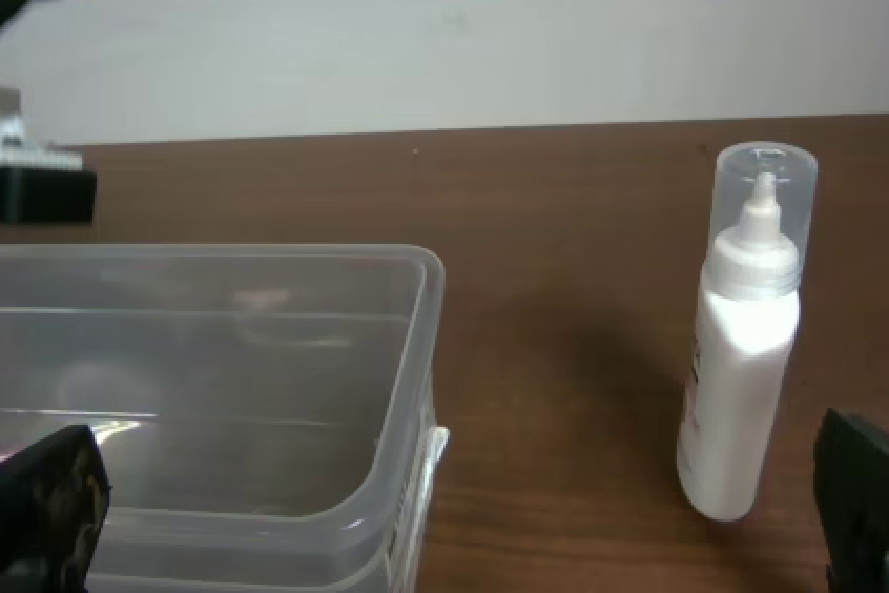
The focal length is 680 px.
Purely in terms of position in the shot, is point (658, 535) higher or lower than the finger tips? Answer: Point (658, 535) is lower in the shot.
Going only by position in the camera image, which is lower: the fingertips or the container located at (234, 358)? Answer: The fingertips are lower in the camera image.
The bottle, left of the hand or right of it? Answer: The bottle? right.
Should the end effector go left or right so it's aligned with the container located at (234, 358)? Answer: For the container located at (234, 358), it's left.
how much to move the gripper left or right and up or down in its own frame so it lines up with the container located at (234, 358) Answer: The gripper should go 9.4 cm to the left and 12.5 cm down.
